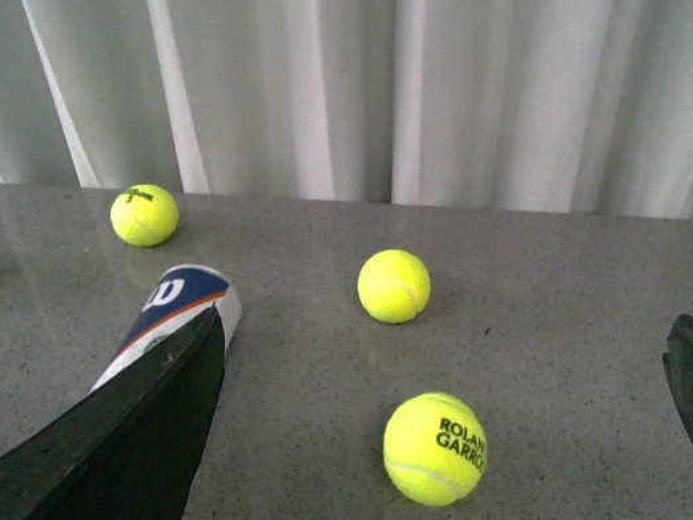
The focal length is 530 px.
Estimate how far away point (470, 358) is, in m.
0.464
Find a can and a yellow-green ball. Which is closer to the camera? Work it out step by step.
Can: at (186, 290), depth ≈ 42.1 cm
Yellow-green ball: at (435, 440), depth ≈ 32.5 cm
Compare the depths: 32.5 < 42.1
Closer: yellow-green ball
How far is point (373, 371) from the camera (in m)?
0.448
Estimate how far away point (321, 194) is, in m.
0.702
